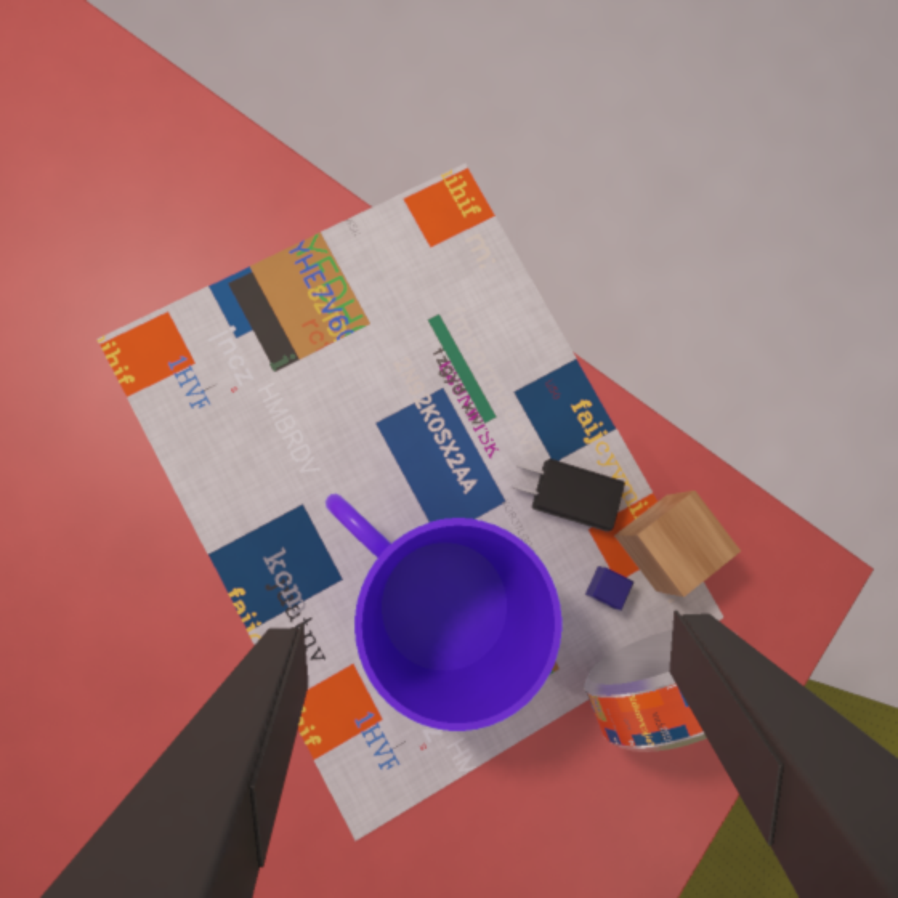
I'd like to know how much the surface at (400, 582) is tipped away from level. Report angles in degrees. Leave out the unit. 1
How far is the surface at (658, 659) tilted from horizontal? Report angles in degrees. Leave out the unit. 90
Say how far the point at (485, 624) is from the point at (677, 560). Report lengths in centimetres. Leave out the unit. 11.4
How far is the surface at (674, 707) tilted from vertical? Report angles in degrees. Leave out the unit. 71
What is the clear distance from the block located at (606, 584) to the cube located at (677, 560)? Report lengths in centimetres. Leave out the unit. 1.1
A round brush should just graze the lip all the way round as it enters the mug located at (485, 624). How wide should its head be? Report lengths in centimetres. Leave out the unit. 8.9
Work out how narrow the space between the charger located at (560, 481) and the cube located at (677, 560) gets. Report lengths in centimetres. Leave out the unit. 0.6
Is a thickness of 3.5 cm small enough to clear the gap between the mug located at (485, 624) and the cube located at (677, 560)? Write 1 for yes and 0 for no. 1
